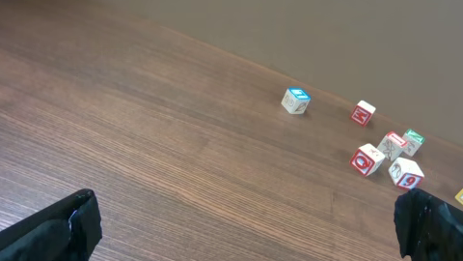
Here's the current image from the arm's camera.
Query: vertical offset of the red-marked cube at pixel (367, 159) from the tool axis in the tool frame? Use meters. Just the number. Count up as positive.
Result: -0.194
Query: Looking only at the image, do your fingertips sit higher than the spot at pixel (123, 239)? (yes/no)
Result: yes
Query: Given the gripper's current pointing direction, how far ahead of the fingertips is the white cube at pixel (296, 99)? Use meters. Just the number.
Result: 0.373
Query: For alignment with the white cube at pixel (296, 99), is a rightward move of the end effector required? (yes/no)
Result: yes
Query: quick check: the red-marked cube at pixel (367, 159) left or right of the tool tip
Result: right
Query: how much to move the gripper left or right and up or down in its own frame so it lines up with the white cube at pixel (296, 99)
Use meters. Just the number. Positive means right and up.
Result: 0.067, -0.153
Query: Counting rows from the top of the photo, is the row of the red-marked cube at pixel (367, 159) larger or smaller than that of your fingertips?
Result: smaller
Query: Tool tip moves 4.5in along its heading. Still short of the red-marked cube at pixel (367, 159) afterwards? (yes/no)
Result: yes
